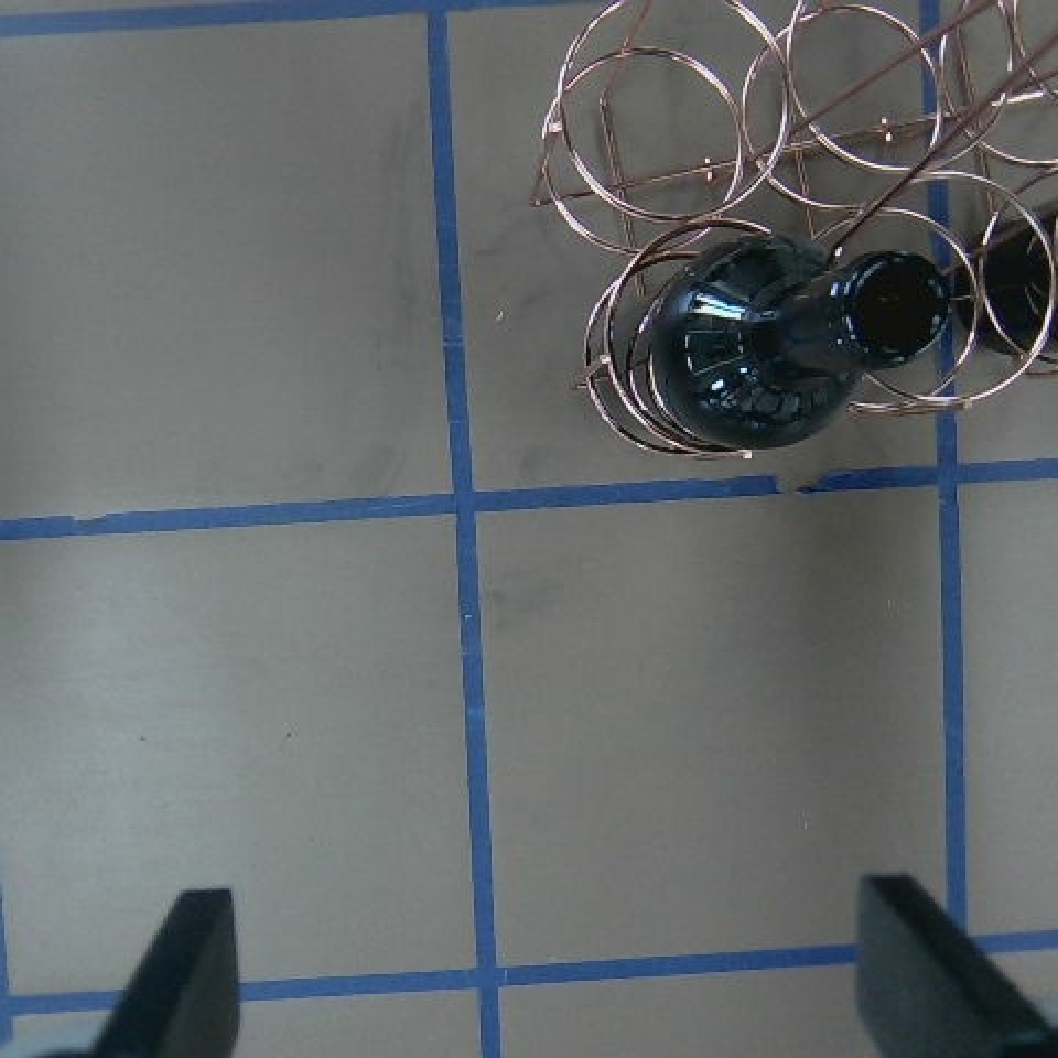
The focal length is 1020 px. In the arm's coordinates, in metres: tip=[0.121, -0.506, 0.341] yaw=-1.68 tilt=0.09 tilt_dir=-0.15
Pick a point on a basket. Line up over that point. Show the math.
Basket: at (704, 133)
Going straight down, the gripper lands at: (487, 643)
Error right in the picture ~ 0.107 m
Error up in the picture ~ 0.245 m
Picture right, in the arm's axes = (cos(yaw), sin(yaw)) = (cos(-1.68), sin(-1.68)) = (-0.109, -0.994)
Picture up, in the arm's axes = (-sin(yaw), cos(yaw)) = (0.994, -0.109)
Move = error right * picture right + error up * picture up = 0.107 * (-0.109, -0.994) + 0.245 * (0.994, -0.109) = (0.232, -0.133) m
Goal = tip + move = (0.121, -0.506) + (0.232, -0.133) = (0.353, -0.639) m
Length of the move = sqrt(0.232**2 + (-0.133)**2) = 0.267 m
Already lined up (within 0.02 m)? 0.267 >= 0.02, so no
